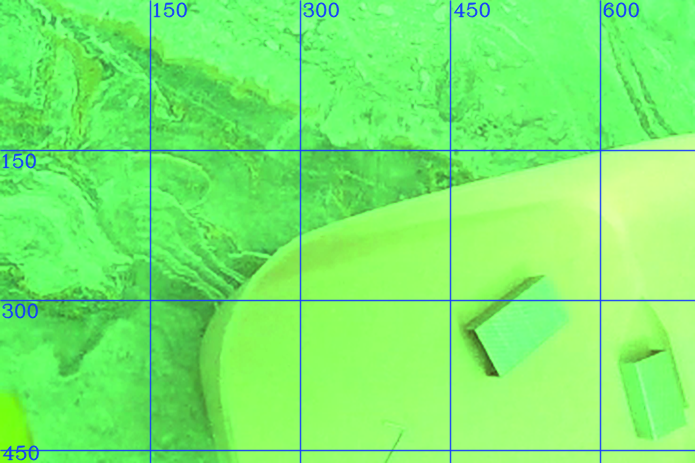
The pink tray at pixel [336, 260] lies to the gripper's left.
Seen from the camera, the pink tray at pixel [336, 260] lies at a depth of 15.8 centimeters.
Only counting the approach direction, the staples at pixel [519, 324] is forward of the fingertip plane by 6.9 centimeters.
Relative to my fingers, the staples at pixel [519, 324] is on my right.
